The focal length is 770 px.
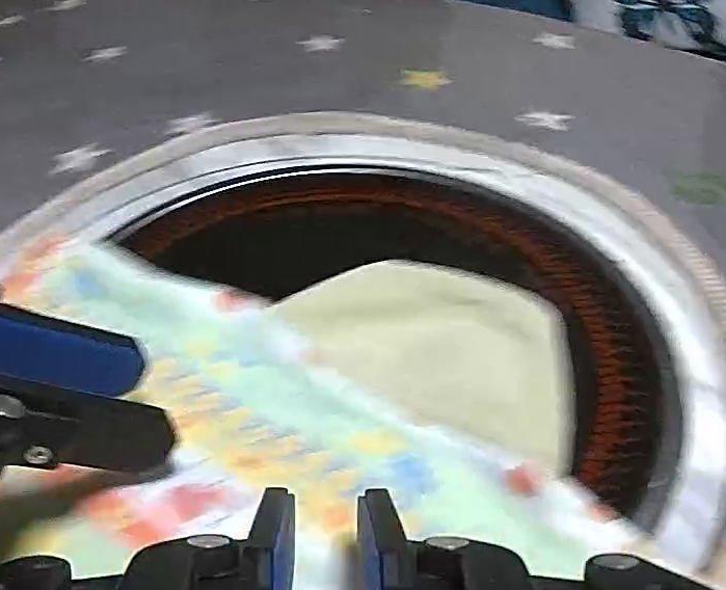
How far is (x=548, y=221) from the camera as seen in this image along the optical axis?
31.9cm

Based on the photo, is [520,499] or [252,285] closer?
[520,499]

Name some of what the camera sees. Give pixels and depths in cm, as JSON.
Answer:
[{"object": "garment", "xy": [302, 423], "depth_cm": 21.8}]

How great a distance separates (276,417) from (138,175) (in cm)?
18.0

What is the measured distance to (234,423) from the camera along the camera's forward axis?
0.218 meters

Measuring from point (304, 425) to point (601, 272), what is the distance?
0.143m

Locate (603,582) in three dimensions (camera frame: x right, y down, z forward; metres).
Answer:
(0.030, 0.035, 0.086)

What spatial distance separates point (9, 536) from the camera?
184mm

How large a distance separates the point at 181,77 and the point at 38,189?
12.7 centimetres

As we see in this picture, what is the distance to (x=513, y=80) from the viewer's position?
419mm

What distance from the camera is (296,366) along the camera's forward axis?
0.779 ft

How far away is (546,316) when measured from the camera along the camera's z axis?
0.880 ft

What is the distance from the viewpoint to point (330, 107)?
1.296 ft

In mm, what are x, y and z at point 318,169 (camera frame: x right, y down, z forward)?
(-21, -58, 354)

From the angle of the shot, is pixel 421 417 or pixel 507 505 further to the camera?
pixel 421 417

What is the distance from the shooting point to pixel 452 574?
0.098 meters

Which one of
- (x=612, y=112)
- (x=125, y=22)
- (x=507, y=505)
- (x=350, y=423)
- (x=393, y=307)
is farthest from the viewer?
(x=125, y=22)

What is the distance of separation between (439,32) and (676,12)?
38.73 inches
